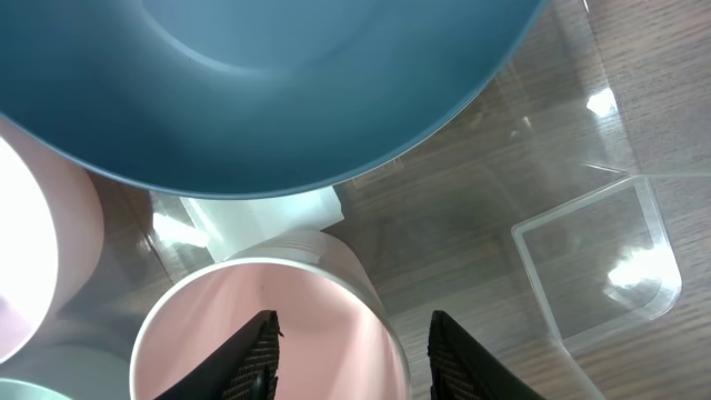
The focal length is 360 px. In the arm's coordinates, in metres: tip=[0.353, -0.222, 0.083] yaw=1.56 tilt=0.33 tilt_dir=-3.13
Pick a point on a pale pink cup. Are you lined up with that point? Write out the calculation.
Pale pink cup: at (50, 209)
Where the gripper would land: (356, 244)
Gap right in the picture ≈ -0.116 m
Gap up in the picture ≈ 0.024 m
Picture right, in the arm's axes = (cos(yaw), sin(yaw)) = (cos(1.56), sin(1.56)) = (0.011, 1.000)
Picture up, in the arm's axes = (-sin(yaw), cos(yaw)) = (-1.000, 0.011)
Move = gap right · picture right + gap up · picture up = -0.116 · (0.011, 1.000) + 0.024 · (-1.000, 0.011) = (-0.025, -0.116) m
New position = tip + move = (0.353, -0.222) + (-0.025, -0.116) = (0.328, -0.338) m
Distance to move = √((-0.025)² + (-0.116)²) = 0.119 m
Lined up (within 0.02 m)? 0.119 ≥ 0.02, so no
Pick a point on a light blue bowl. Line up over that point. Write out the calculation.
Light blue bowl: at (223, 99)
Where the gripper would land: (356, 244)
Gap right in the picture ≈ -0.055 m
Gap up in the picture ≈ 0.067 m
Picture right, in the arm's axes = (cos(yaw), sin(yaw)) = (cos(1.56), sin(1.56)) = (0.011, 1.000)
Picture up, in the arm's axes = (-sin(yaw), cos(yaw)) = (-1.000, 0.011)
Move = gap right · picture right + gap up · picture up = -0.055 · (0.011, 1.000) + 0.067 · (-1.000, 0.011) = (-0.068, -0.054) m
New position = tip + move = (0.353, -0.222) + (-0.068, -0.054) = (0.285, -0.276) m
Distance to move = √((-0.068)² + (-0.054)²) = 0.087 m
Lined up to begin with (within 0.02 m)? 0.087 ≥ 0.02, so no
